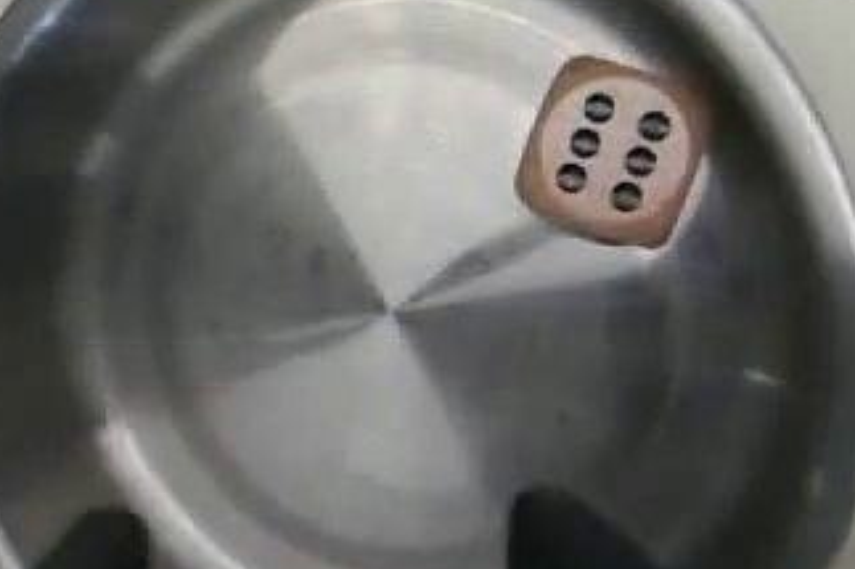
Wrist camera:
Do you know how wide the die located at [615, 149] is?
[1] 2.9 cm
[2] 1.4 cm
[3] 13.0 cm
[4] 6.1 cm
1
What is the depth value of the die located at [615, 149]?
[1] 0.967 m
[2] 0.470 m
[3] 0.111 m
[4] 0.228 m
4
